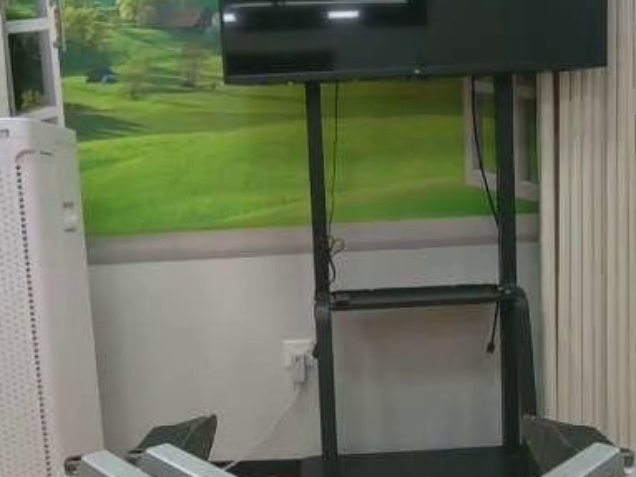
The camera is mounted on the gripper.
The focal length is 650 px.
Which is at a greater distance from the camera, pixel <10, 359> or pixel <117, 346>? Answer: pixel <117, 346>
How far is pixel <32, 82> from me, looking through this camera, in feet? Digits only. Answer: 6.4
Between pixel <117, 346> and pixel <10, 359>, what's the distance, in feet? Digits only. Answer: 1.8
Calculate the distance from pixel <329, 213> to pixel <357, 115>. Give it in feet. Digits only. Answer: 1.0
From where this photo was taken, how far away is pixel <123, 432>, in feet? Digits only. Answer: 6.6
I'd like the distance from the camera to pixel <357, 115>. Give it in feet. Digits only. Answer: 6.3
